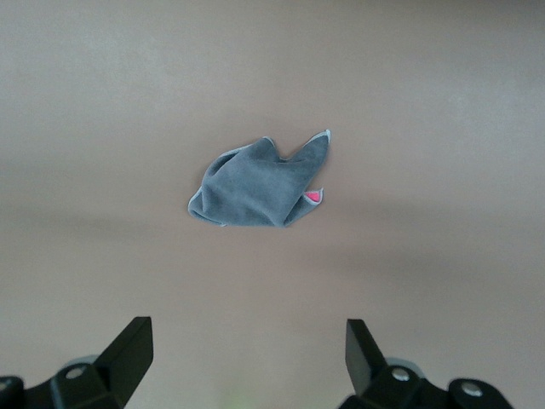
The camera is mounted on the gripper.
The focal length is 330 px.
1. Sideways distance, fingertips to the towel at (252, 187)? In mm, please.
Left: 21mm.
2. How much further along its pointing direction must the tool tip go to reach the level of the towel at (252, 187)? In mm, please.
377mm.
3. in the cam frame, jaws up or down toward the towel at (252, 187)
Up.
